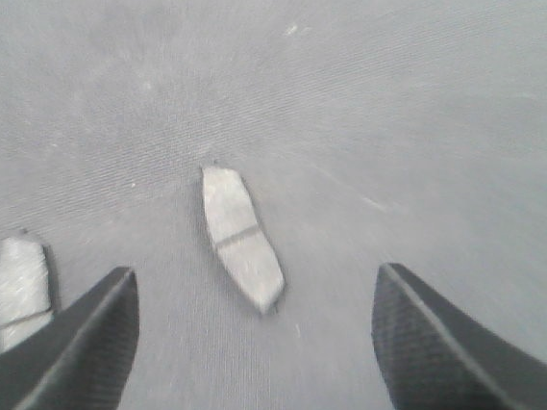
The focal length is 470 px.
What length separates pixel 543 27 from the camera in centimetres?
40.7

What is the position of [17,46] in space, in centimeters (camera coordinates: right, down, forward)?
(-21.3, -13.2, 38.5)

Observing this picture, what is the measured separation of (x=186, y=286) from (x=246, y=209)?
0.067m

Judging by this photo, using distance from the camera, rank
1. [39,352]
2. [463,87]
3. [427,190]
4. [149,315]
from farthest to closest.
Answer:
[463,87], [427,190], [149,315], [39,352]

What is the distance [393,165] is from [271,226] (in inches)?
4.14

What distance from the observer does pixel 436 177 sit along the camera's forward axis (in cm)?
36.2

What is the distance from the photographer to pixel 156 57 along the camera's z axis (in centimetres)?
38.6

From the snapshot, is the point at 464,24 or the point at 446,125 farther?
the point at 464,24

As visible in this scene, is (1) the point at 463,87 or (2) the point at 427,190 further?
(1) the point at 463,87

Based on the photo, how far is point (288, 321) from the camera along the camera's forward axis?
0.327 m

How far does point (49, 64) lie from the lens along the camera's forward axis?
15.00 inches

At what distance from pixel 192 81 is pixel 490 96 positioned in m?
0.240

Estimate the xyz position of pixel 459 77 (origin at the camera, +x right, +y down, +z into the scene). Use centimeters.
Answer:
(15.1, -10.4, 38.9)

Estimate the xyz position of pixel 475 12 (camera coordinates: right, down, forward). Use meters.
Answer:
(0.174, -0.166, 0.409)

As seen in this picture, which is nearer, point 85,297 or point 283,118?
point 85,297

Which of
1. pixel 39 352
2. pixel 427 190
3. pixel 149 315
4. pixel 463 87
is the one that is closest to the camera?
pixel 39 352

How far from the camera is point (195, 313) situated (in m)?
0.326

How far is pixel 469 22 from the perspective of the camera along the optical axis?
1.333 feet

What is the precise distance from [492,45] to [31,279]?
39.9 centimetres

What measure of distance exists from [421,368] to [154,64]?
0.347 metres

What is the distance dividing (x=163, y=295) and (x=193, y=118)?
0.137 m

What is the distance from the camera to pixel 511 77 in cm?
39.1

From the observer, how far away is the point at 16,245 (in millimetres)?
325
